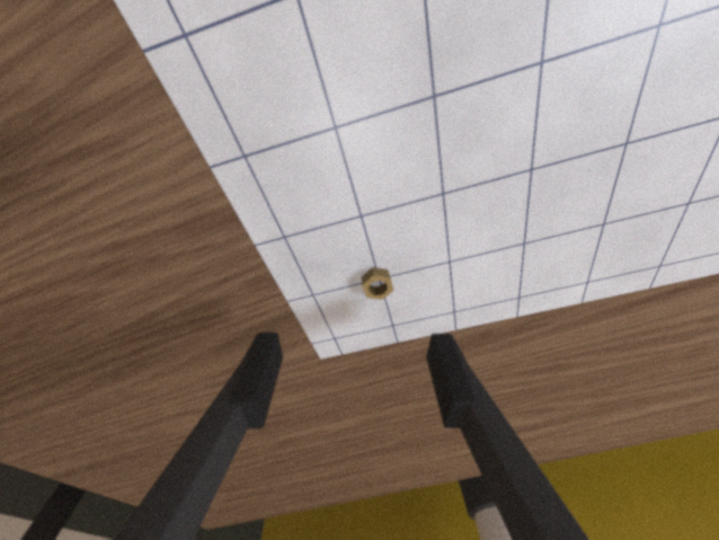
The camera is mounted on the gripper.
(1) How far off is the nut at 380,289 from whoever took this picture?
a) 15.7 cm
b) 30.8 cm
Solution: a
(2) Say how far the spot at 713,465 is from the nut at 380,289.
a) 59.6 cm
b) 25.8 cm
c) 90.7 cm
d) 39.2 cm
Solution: a
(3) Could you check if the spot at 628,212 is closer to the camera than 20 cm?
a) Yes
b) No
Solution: a
